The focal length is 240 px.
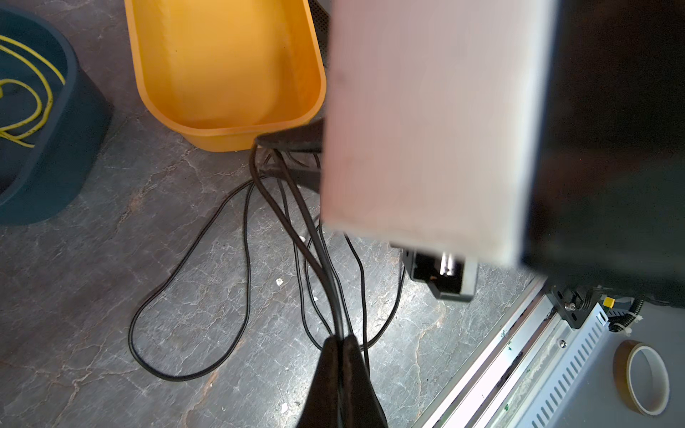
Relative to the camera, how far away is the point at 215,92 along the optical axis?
279 millimetres

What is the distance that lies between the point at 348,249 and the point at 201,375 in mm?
187

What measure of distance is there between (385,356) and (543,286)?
0.262 metres

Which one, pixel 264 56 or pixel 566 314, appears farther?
pixel 566 314

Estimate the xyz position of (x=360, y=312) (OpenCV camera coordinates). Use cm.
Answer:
(2.4, 10.9, 27.9)

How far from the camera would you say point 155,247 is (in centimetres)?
24.0

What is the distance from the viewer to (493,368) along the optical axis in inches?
12.17

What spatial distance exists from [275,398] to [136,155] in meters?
0.273

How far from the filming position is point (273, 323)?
0.837 feet

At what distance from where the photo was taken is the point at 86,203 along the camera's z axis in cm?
23.2

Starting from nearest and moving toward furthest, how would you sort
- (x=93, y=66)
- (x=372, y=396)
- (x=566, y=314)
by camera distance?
(x=372, y=396)
(x=93, y=66)
(x=566, y=314)

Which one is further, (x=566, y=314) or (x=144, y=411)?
(x=566, y=314)

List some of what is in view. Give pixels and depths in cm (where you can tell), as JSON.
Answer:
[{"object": "yellow tray", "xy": [229, 132], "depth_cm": 21.3}, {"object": "cable", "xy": [247, 259]}]

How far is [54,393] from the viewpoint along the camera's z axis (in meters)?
0.204

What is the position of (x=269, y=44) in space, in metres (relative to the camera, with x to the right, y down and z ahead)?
(-0.089, -0.199, 0.306)

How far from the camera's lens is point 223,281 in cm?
25.0

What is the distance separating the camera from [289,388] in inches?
9.77

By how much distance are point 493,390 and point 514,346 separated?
2.43 inches
